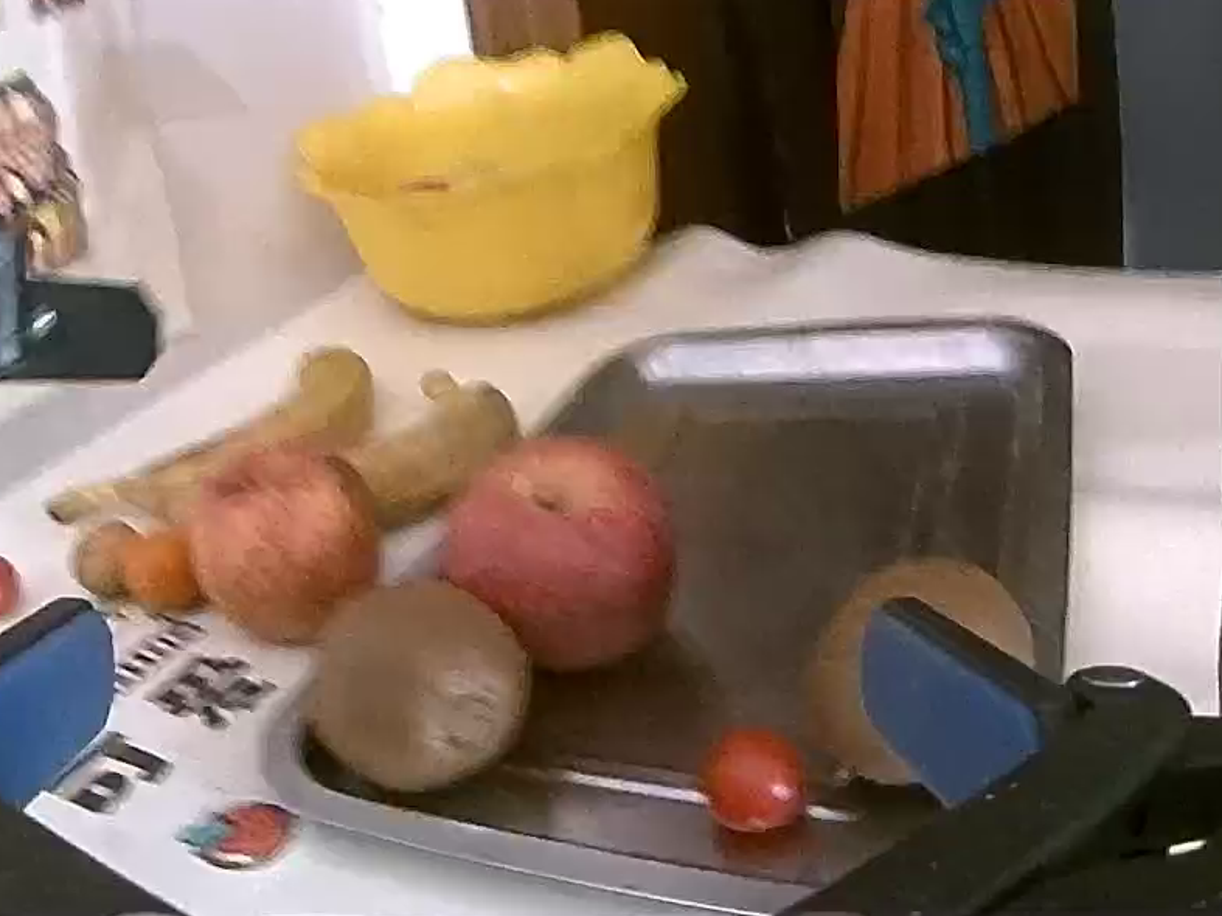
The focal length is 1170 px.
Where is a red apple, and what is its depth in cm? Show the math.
Pixel: (561, 550)
Endpoints: (484, 469), (660, 631)
Span in pixels = √((660 − 484)² + (631 − 469)²) = 239 px
Actual span ≈ 6.9 cm
Depth = focal length × actual span ÷ span in pixels = 1170 × 6.9 ÷ 239 = 33.8 cm
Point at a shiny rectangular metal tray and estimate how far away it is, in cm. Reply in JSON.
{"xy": [864, 441], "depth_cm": 41.8}
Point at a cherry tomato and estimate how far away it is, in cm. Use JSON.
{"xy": [755, 783], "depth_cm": 24.9}
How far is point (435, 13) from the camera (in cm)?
74.3
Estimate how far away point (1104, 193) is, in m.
1.43
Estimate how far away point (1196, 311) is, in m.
0.48
